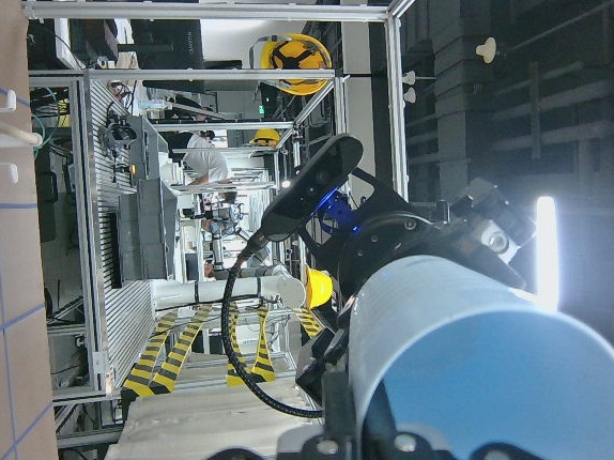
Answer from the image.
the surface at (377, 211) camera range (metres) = 0.31
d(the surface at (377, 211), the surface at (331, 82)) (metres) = 1.83
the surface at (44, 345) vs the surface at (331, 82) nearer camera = surface at (44, 345)
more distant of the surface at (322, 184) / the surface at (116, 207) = surface at (116, 207)
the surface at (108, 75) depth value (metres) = 1.82
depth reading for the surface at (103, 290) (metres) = 1.78
